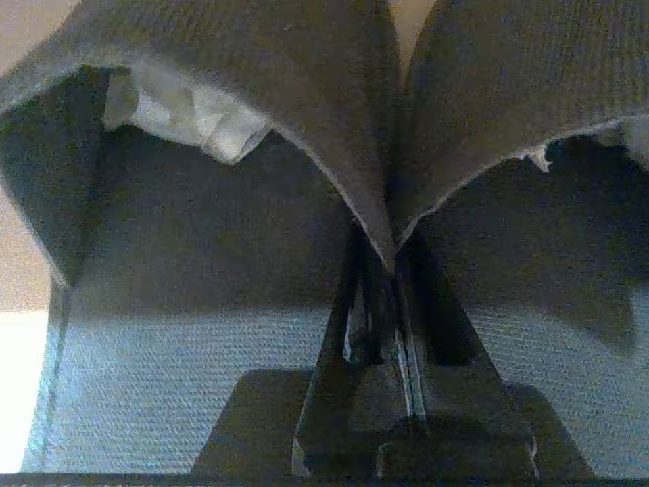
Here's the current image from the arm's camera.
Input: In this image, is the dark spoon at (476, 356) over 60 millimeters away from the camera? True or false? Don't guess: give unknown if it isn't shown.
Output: unknown
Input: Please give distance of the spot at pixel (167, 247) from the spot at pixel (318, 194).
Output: roughly 53 millimeters
